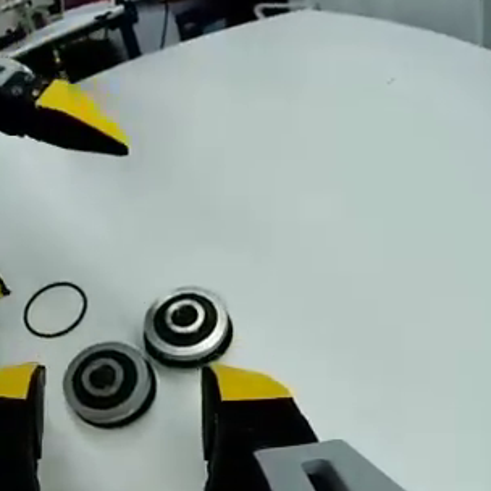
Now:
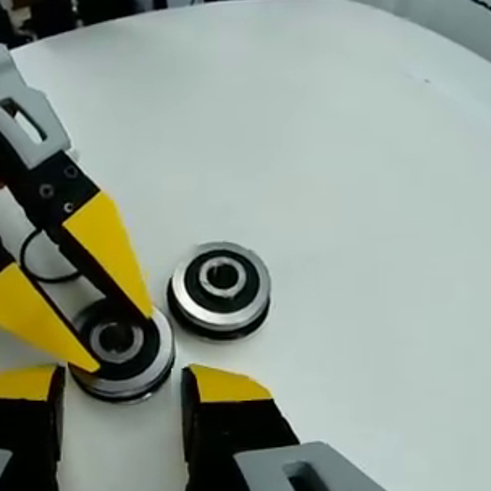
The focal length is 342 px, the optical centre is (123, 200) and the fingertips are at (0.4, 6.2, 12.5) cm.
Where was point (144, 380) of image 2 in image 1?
[131, 407]
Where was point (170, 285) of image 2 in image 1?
[144, 329]
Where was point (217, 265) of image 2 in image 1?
[179, 308]
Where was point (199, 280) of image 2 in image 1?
[166, 322]
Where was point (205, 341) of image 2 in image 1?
[177, 371]
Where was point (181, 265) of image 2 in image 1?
[151, 312]
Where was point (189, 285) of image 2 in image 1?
[158, 327]
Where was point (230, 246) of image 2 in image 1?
[191, 289]
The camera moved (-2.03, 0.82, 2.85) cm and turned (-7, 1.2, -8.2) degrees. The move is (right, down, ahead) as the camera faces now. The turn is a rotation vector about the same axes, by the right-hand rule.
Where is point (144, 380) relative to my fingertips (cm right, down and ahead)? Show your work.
Same point in image 1: (131, 407)
Lens distortion: too large to triangulate
Estimated depth ≈ 10.7 cm
Right of the camera ≈ 0.7 cm
Down from the camera ≈ 6.2 cm
Offset = (right, down, depth) - fingertips = (0.7, 6.2, 10.7) - (0.4, 6.2, 12.5) = (0.3, 0.0, -1.8) cm
Would the fingertips close on that exact spot? yes
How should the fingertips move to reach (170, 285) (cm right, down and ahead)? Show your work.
Same point in image 1: (144, 329)
Lens distortion: small
Without the rotation = (144, 329) rotated by (7, -1.2, 8.2) degrees = (121, 284)
Parallax in x = 121 - 170 = -49 px
Pixels from centre = 121 - 123 = -2 px
Depth = (focal length · move right - pixels from centre · move ahead) / parallax = (342 · (-2.03) - (-2) · 2.85) / (-49) = (-694.26 - (-5.7)) / (-49) = -688.56 / (-49) = 14.1 cm
Right of the camera = (x - centre x) · depth / focal length = (170 - 123) · 14.1 / 342 = 1.9 cm
Down from the camera = (y - centre y) · depth / focal length = (285 - 200) · 14.1 / 342 = 3.5 cm
Offset = (right, down, depth) - fingertips = (1.9, 3.5, 14.1) - (0.4, 6.2, 12.5) = (1.5, -2.7, 1.6) cm
Would the fingertips close on that exact spot? no
